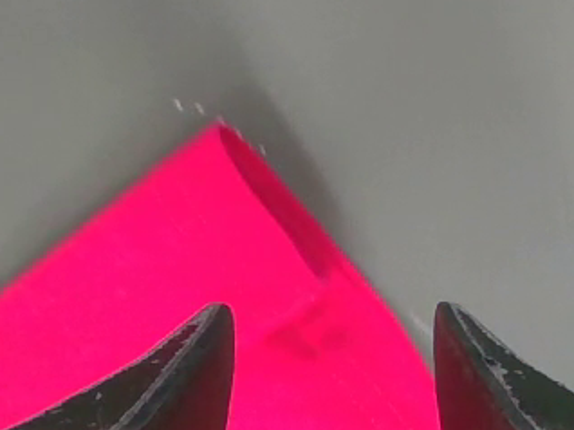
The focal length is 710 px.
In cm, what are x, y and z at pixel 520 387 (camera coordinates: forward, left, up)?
(9.5, -3.2, -2.4)

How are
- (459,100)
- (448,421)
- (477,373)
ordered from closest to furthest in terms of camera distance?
(477,373) → (448,421) → (459,100)

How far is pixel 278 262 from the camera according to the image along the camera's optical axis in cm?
20.0

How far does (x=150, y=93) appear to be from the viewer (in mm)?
197

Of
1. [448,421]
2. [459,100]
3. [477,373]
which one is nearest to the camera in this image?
[477,373]

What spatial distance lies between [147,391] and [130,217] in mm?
110

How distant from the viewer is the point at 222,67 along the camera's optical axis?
0.195 m

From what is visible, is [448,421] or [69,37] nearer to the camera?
[448,421]

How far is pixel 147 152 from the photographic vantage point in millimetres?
199

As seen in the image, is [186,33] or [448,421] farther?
[186,33]

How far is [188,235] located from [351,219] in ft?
0.150

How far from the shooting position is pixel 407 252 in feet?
0.653

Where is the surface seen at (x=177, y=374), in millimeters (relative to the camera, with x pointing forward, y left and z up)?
(103, 15, -23)

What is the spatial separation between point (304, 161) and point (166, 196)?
1.54 inches

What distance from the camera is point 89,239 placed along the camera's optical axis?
0.665 ft

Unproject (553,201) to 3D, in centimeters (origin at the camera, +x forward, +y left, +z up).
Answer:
(19.5, -7.6, 0.4)

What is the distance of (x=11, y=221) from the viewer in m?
0.204

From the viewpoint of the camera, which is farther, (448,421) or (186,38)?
(186,38)

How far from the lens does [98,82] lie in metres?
0.198

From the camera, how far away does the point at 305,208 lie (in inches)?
7.83

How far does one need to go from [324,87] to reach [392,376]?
8.5cm

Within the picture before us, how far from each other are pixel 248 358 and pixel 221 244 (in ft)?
0.110

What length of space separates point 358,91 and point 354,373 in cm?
8.0
